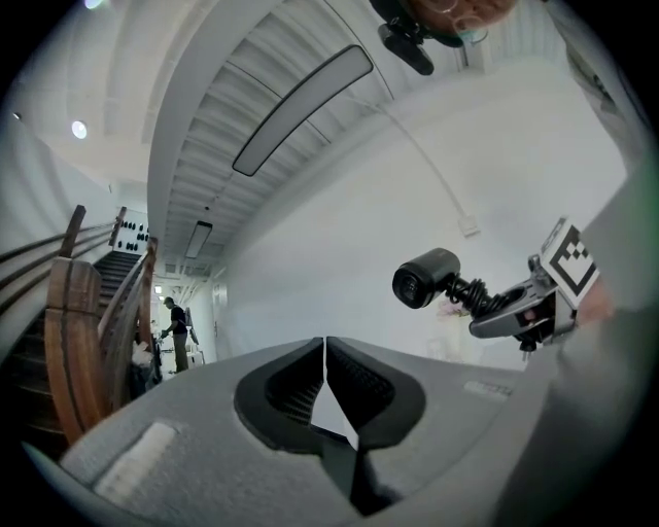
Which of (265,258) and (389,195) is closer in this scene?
(389,195)

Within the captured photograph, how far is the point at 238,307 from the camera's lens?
2014 mm

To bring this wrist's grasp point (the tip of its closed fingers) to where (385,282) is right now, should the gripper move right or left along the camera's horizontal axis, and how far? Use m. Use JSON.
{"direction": "right", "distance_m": 0.323}

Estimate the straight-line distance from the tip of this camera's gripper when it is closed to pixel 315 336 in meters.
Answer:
1.123

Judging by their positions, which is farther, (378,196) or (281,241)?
(281,241)

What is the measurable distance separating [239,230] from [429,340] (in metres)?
2.825

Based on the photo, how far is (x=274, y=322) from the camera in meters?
1.435

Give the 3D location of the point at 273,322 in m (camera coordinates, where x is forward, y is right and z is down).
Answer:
(1.447, -0.543, 0.618)

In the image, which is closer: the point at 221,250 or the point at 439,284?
the point at 439,284

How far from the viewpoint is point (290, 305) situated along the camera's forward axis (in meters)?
1.317

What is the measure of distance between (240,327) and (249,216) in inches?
64.67

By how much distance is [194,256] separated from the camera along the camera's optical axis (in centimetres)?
228.3

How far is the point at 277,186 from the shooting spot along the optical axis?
178.3 centimetres

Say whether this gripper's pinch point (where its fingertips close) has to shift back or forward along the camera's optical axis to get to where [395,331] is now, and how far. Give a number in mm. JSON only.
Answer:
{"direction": "forward", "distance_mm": 661}

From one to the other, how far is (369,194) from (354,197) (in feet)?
0.374

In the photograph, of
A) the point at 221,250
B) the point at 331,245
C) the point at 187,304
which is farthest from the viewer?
the point at 187,304

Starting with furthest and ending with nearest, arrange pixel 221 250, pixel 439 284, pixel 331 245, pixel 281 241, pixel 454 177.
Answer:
1. pixel 221 250
2. pixel 281 241
3. pixel 331 245
4. pixel 454 177
5. pixel 439 284

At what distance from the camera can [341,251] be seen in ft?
3.541

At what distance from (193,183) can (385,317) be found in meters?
2.300

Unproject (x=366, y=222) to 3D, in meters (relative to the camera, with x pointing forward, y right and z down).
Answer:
(0.992, 0.251, -0.251)

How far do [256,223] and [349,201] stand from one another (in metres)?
1.441

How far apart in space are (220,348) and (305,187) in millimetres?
3184

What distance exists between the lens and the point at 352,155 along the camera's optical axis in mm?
1144

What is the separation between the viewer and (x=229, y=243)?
2.662 m

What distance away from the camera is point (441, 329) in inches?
24.96

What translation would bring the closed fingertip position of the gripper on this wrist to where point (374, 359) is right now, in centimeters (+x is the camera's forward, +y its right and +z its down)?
(-3.5, 1.7, 0.1)

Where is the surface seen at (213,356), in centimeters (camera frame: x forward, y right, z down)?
(273.8, -259.5, 218.5)
